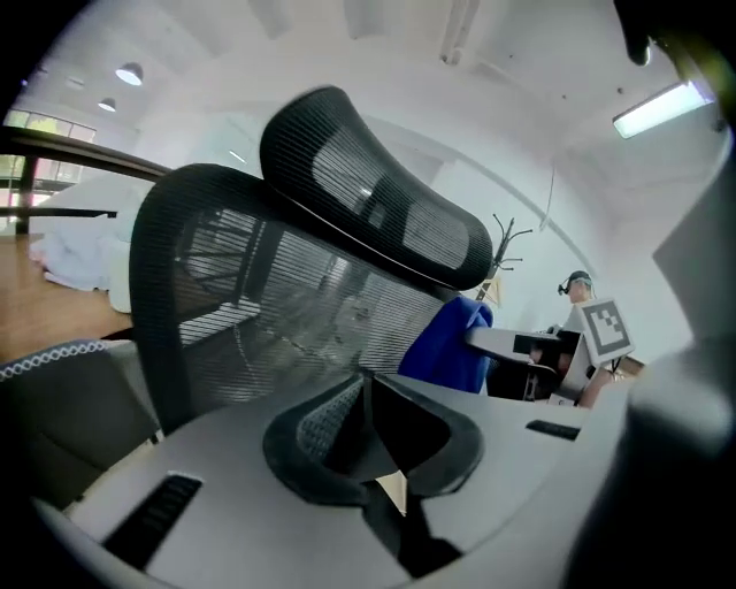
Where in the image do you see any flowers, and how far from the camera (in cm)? Not visible.
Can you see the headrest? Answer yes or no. Yes.
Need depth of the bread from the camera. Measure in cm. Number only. Not visible.
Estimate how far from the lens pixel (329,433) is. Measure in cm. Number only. 6.9
